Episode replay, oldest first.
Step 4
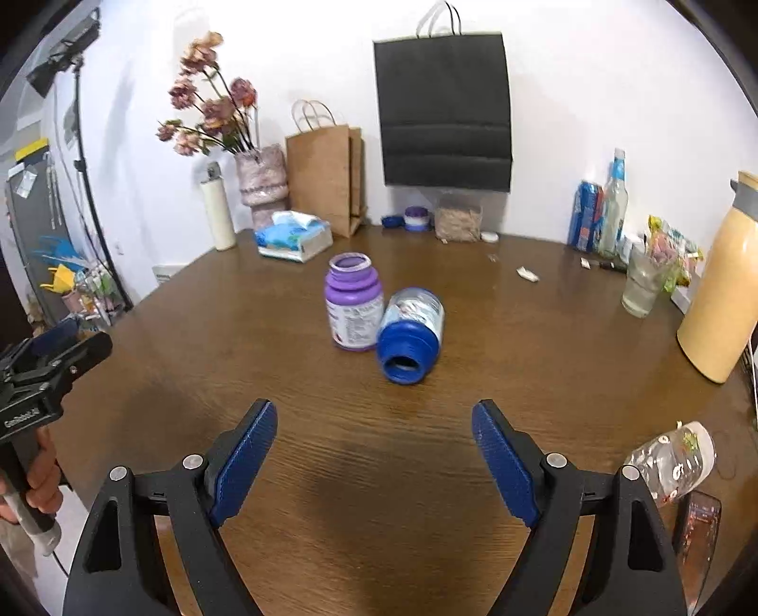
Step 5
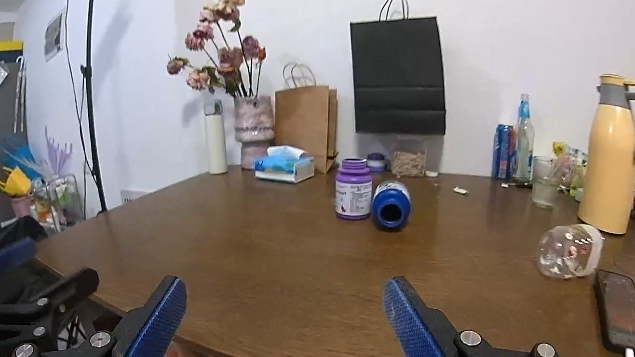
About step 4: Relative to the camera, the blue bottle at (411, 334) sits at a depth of 0.264 m.
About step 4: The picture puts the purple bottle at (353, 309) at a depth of 0.297 m.
